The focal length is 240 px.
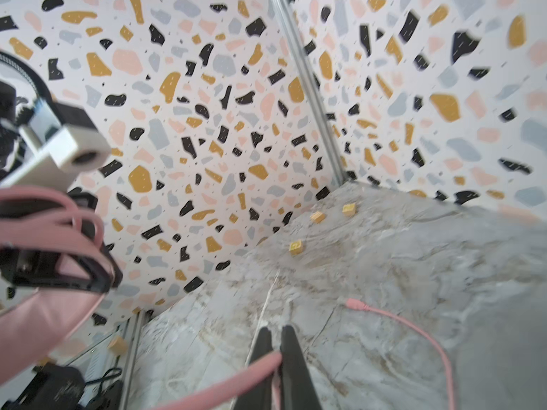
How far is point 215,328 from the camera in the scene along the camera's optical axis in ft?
1.638

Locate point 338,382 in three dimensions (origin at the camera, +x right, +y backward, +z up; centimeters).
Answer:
(8.6, -31.5, -21.8)

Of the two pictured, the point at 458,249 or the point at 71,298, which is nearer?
the point at 71,298

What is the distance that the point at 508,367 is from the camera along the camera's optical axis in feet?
0.831

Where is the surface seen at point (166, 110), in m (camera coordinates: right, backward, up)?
(-0.277, -0.621, 0.229)

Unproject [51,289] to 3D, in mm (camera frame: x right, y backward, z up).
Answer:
(-187, -204, -67)

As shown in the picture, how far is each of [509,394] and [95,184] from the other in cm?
80.2

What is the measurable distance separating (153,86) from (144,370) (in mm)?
607

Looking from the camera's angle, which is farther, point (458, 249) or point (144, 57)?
point (144, 57)

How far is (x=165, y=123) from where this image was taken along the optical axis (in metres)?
0.627

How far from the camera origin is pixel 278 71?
2.258ft

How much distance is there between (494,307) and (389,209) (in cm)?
27.9

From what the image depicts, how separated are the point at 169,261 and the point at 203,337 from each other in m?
0.274

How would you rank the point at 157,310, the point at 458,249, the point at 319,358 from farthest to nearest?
1. the point at 157,310
2. the point at 458,249
3. the point at 319,358

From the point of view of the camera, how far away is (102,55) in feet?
1.823

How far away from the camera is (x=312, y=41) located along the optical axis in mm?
632

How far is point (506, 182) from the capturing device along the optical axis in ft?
1.327

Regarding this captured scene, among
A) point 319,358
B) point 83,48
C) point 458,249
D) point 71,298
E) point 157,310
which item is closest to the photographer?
point 71,298

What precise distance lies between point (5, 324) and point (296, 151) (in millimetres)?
683

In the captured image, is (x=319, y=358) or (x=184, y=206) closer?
(x=319, y=358)

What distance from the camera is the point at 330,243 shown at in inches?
21.80

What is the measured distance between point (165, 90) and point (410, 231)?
653 mm

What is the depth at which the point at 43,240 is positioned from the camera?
18.6cm
